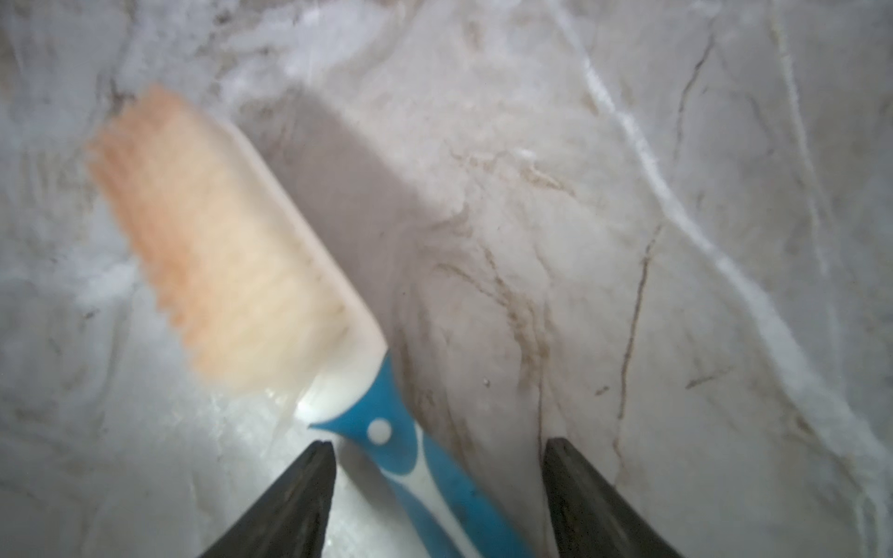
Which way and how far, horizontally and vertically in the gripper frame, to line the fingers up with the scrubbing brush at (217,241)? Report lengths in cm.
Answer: Left 5.7 centimeters, up 6.0 centimeters.
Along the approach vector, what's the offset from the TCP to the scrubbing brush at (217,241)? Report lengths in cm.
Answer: 1.1 centimeters.
